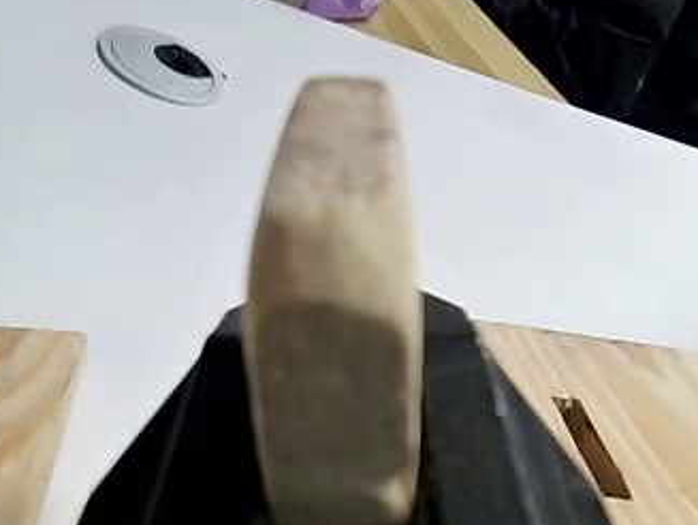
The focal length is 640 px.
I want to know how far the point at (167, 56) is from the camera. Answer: Somewhere near 29.6 centimetres.
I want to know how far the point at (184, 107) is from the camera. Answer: Somewhere near 27.8 centimetres.
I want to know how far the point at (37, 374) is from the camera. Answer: Somewhere near 14.5 centimetres.
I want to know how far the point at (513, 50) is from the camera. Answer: Somewhere near 71.8 centimetres.
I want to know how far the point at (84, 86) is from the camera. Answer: Somewhere near 25.4 centimetres.
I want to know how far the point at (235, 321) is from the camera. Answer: Somewhere near 7.8 centimetres.
